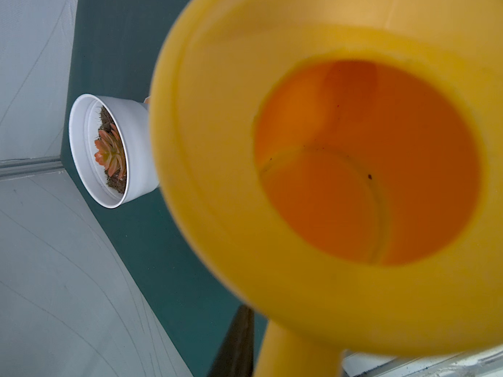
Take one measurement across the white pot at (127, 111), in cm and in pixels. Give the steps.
Real size: about 13.2 cm
Opposite edges: (104, 96), (120, 204)
Size in the image = sqrt((120 - 104)^2 + (204 - 96)^2) = 109 px
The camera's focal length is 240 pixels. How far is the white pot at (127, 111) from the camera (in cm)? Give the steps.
Distance from the camera = focal length * real size / size in the image = 240 * 13.2 / 109 = 29.1 cm
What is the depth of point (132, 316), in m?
0.563
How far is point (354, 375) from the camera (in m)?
0.302
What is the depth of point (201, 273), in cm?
43.2
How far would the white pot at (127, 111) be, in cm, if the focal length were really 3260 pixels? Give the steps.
Distance from the camera = focal length * real size / size in the image = 3260 * 13.2 / 109 = 394.8 cm
